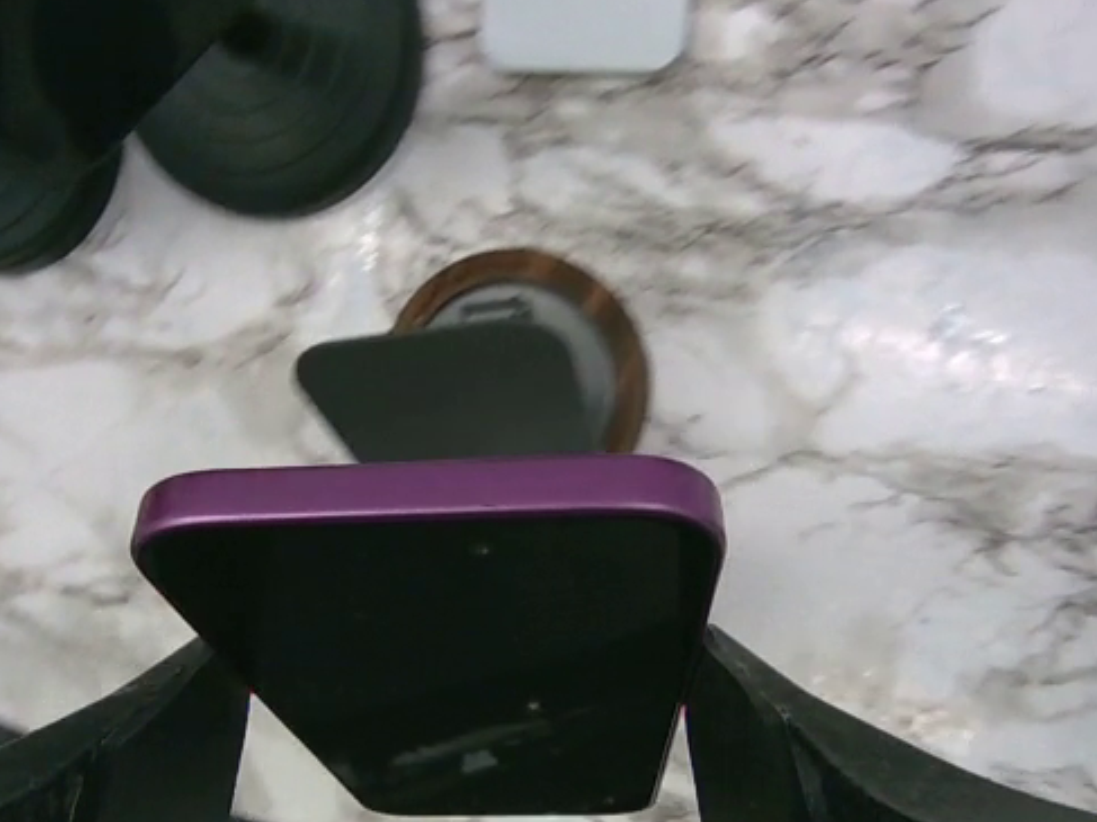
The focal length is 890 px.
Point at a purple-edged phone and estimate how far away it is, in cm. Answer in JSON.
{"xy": [431, 613], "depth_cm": 12.0}
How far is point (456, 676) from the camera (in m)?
0.139
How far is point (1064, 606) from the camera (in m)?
0.283
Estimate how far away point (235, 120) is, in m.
0.300
